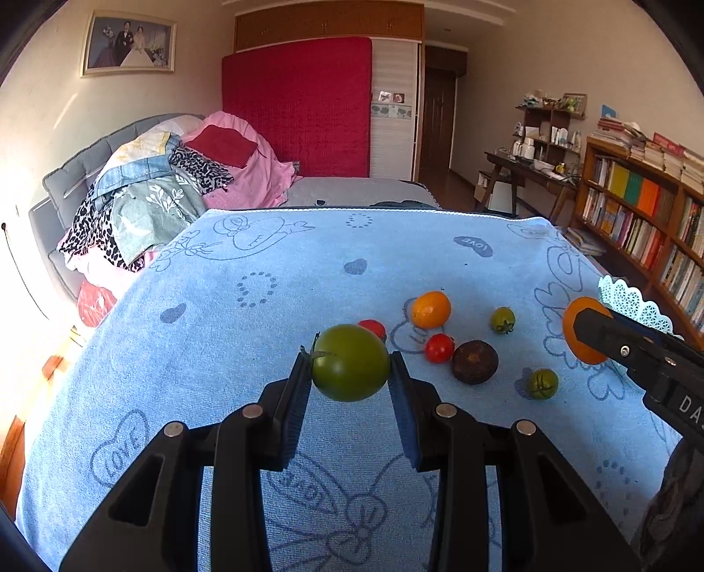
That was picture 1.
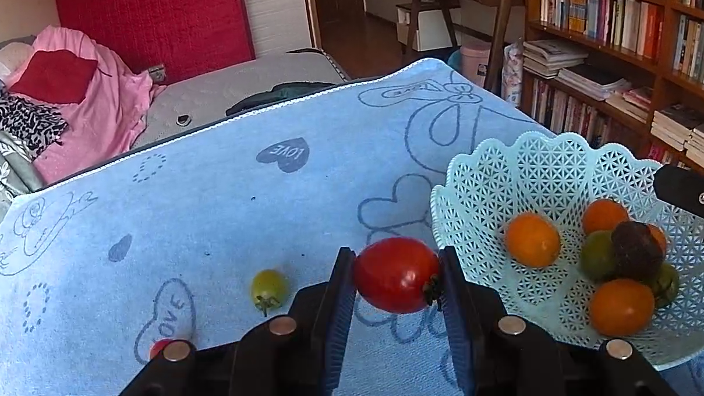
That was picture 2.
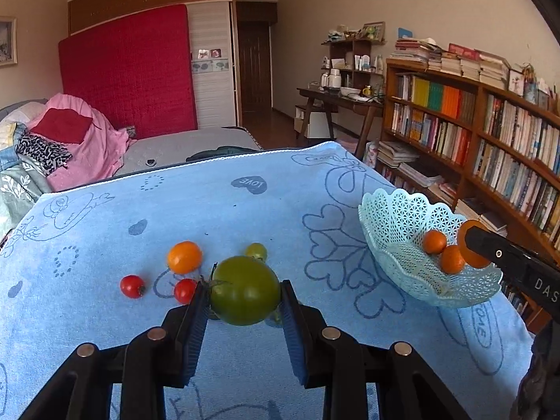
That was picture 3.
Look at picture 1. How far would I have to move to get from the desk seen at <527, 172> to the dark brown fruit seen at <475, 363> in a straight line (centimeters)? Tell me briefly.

Roughly 203.8 cm.

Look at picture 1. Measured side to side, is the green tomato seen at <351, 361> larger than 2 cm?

yes

